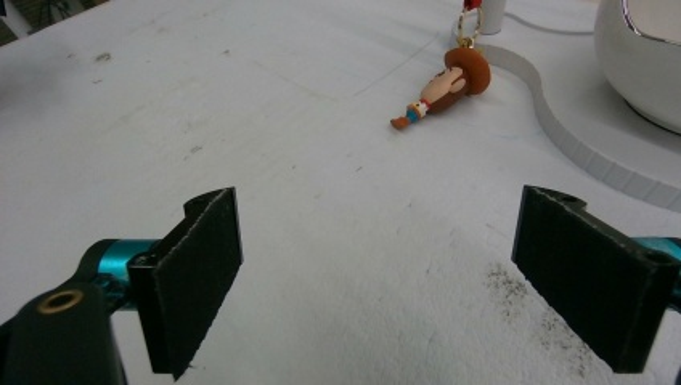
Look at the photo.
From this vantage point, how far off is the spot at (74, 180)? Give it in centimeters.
25.8
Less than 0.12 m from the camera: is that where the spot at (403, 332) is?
nope
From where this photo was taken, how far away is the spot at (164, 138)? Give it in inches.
10.8
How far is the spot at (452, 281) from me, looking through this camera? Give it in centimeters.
16.8
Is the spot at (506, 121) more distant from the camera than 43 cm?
nope
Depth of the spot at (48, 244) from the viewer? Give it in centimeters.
22.1
